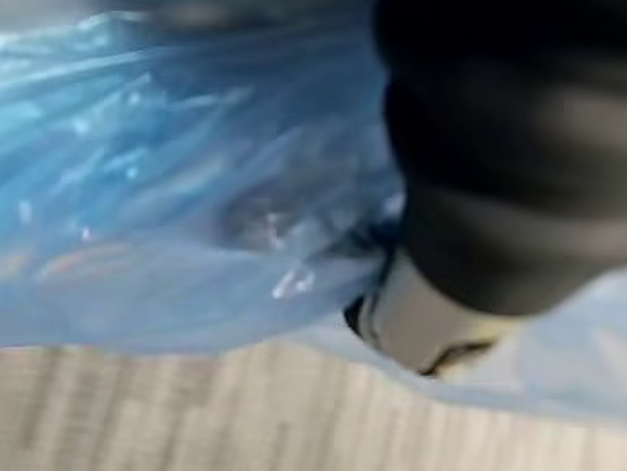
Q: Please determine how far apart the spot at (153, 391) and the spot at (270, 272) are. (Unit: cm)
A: 71.7 cm or so.
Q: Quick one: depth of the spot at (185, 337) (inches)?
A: About 4.3 in from the camera.
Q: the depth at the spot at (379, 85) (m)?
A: It's roughly 0.094 m from the lens.
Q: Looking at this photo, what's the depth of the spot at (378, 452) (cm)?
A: Roughly 107.1 cm from the viewpoint.
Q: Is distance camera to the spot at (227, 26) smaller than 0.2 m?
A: Yep
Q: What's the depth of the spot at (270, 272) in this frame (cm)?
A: Looks like 9.6 cm.
